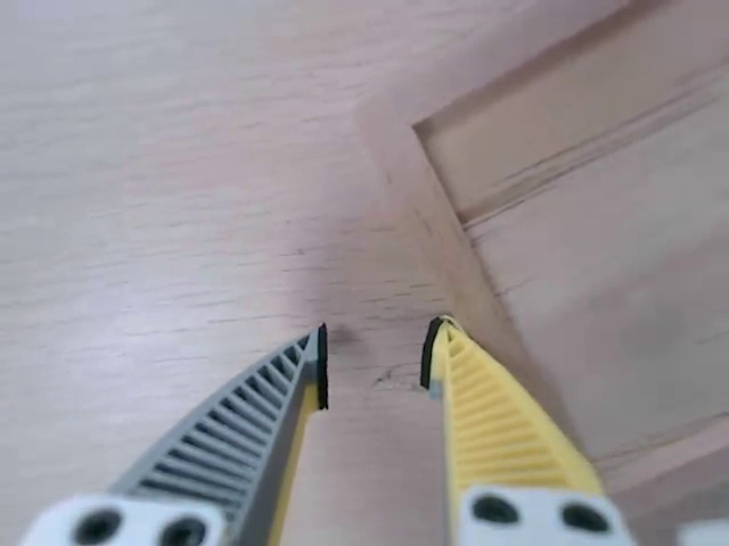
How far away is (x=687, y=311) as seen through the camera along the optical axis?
12.0 cm

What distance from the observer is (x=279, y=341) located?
124 mm

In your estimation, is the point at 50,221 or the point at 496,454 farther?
the point at 50,221

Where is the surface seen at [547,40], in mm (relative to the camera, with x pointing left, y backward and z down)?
(-39, -104, -45)

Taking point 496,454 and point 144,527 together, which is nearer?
point 144,527

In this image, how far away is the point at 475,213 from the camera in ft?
0.37

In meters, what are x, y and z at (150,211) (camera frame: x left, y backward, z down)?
(0.045, -0.116, -0.012)

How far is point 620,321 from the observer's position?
121mm

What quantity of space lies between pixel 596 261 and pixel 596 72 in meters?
0.04

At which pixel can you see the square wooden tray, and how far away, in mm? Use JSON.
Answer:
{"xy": [592, 206], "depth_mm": 113}

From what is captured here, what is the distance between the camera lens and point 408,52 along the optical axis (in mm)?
105

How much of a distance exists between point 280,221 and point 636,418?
0.10 m

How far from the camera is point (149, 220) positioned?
116 millimetres

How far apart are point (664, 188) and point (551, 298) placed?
0.03 meters

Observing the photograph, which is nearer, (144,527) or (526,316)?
(144,527)

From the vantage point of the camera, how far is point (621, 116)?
10.8 centimetres

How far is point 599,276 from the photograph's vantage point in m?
0.12

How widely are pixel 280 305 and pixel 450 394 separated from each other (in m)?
0.04
